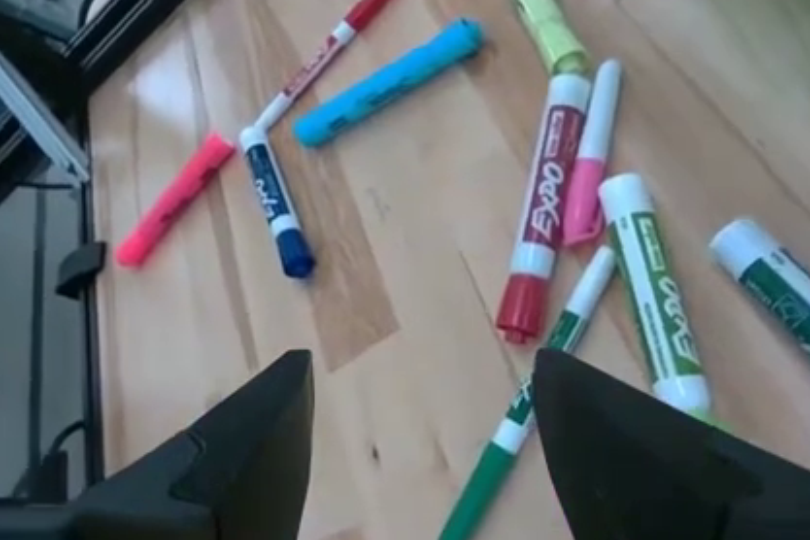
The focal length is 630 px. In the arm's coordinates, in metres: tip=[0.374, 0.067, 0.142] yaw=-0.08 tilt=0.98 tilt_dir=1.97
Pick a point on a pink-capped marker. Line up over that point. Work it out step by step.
Pink-capped marker: pixel (583, 212)
Spot straight below the gripper: (641, 476)
Gap right in the picture ≈ 0.000 m
Gap up in the picture ≈ 0.101 m
Picture right, in the arm's axes = (cos(yaw), sin(yaw)) = (cos(-0.08), sin(-0.08)) = (0.997, -0.080)
Picture up, in the arm's axes = (-sin(yaw), cos(yaw)) = (0.080, 0.997)
Move = gap right * picture right + gap up * picture up = 0.000 * (0.997, -0.080) + 0.101 * (0.080, 0.997) = (0.008, 0.101) m
Target = tip + move = (0.374, 0.067) + (0.008, 0.101) = (0.382, 0.168) m
Length of the move = sqrt(0.008^2 + 0.101^2) = 0.101 m
Already lined up (within 0.02 m)? 0.101 >= 0.02, so no
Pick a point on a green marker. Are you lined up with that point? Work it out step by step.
Green marker: pixel (488, 474)
Spot straight below the gripper: (641, 476)
Gap right in the picture ≈ -0.055 m
Gap up in the picture ≈ 0.005 m
Picture right, in the arm's axes = (cos(yaw), sin(yaw)) = (cos(-0.08), sin(-0.08)) = (0.997, -0.080)
Picture up, in the arm's axes = (-sin(yaw), cos(yaw)) = (0.080, 0.997)
Move = gap right * picture right + gap up * picture up = -0.055 * (0.997, -0.080) + 0.005 * (0.080, 0.997) = (-0.054, 0.009) m
Target = tip + move = (0.374, 0.067) + (-0.054, 0.009) = (0.320, 0.076) m
Length of the move = sqrt((-0.054)^2 + 0.009^2) = 0.055 m
Lined up (within 0.02 m)? 0.055 >= 0.02, so no
